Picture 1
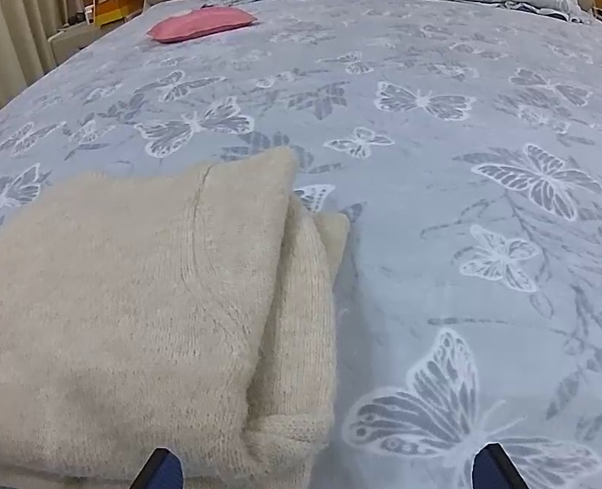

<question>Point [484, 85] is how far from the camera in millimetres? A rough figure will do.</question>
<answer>611mm</answer>
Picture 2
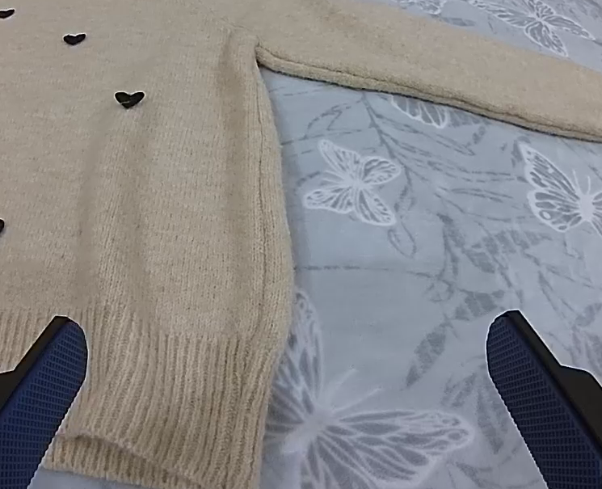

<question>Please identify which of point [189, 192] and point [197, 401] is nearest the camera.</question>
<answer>Point [197, 401]</answer>
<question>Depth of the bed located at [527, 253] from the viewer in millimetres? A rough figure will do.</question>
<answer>294mm</answer>
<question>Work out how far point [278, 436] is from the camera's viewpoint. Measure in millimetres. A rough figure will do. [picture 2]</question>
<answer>214mm</answer>
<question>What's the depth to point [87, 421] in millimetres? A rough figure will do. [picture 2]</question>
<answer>194mm</answer>
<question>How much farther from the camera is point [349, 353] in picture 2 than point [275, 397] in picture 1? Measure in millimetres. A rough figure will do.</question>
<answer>60mm</answer>
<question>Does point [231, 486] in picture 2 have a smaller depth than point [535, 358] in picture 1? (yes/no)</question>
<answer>Yes</answer>
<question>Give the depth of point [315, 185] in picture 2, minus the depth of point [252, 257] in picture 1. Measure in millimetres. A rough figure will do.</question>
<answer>71mm</answer>
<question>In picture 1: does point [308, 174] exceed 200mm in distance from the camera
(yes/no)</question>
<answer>Yes</answer>
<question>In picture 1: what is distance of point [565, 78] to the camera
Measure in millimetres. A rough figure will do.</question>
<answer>677mm</answer>
